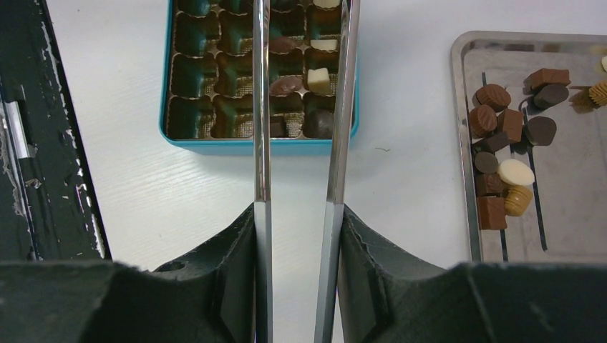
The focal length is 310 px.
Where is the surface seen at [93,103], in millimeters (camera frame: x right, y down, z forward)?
(-236, -78, 347)

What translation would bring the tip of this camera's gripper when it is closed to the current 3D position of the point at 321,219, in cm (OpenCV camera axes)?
(2.2, 3.2, 17.8)

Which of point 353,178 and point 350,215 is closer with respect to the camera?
point 350,215

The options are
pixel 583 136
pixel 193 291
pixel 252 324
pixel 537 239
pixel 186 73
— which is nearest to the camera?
pixel 193 291

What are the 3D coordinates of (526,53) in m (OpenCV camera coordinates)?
(0.277, -0.148, 0.378)

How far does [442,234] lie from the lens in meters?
0.328

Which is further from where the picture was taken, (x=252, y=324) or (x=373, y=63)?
(x=373, y=63)

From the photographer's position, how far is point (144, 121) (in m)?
0.344

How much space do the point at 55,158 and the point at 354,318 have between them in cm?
37.5

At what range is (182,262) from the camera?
0.077 metres

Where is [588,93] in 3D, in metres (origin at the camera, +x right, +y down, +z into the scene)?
(0.343, -0.095, 0.369)

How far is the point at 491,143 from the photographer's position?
0.326m

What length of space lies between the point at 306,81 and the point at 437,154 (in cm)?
16.8

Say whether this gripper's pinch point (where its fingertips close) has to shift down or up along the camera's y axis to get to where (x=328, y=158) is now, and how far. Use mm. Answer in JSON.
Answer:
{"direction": "up", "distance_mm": 33}

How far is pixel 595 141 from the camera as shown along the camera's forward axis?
1.170 ft

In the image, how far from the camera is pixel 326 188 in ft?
1.097

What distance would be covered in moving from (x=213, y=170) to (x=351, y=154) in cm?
15.1

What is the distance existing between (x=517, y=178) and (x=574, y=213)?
8.3cm

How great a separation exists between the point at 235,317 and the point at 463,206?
1.057ft

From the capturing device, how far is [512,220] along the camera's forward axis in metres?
0.333

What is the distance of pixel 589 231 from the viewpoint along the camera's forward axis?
33.4 centimetres

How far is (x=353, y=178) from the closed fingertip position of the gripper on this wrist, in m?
0.197

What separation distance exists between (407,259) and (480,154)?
0.997 ft

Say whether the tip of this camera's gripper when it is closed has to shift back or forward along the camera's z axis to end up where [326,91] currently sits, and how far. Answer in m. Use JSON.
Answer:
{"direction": "forward", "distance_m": 0.168}

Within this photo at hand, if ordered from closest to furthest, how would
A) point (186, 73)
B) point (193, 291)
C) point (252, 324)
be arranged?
1. point (193, 291)
2. point (252, 324)
3. point (186, 73)

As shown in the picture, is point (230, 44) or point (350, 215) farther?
point (230, 44)

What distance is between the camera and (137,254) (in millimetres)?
313
